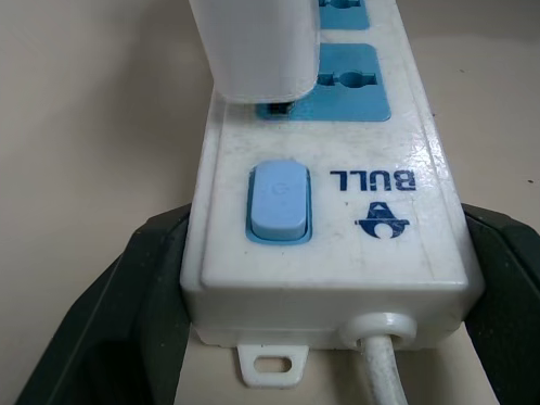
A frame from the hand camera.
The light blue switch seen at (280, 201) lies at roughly eight centimetres from the camera.
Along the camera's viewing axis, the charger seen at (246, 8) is seven centimetres out.
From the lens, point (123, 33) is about eighteen centimetres away.
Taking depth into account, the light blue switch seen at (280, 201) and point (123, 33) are fourteen centimetres apart.
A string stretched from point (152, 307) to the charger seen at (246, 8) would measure five centimetres.
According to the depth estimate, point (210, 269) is eight centimetres from the camera.
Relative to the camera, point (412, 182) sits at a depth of nine centimetres.
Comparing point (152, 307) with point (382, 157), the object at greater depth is point (382, 157).
